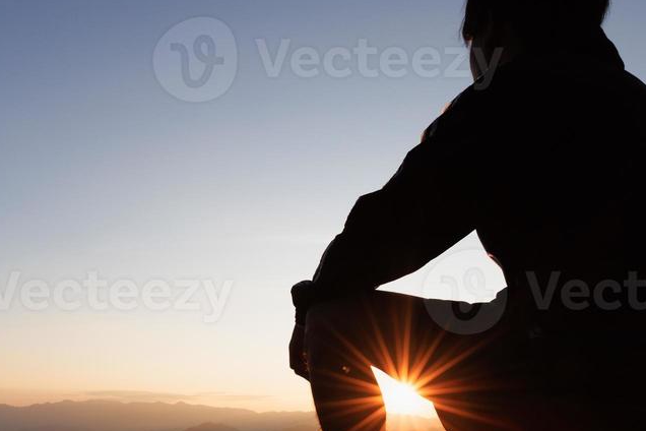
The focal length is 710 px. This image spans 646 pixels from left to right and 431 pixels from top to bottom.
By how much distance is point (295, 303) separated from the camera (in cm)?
313

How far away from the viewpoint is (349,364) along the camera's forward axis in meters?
2.90

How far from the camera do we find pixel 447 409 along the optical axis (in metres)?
2.98

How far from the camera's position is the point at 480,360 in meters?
2.79

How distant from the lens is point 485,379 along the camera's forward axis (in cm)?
282

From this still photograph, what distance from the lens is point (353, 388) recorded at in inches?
114

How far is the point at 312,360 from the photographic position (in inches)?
115

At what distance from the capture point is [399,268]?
2.92 m

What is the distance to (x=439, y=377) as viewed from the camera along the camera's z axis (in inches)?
113

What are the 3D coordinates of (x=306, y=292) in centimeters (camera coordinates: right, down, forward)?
(-8, 34, 304)
